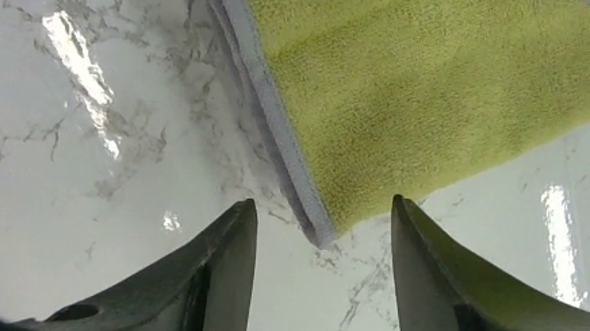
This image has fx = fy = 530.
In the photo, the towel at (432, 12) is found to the right of the gripper.
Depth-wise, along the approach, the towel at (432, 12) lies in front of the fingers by 90 mm.
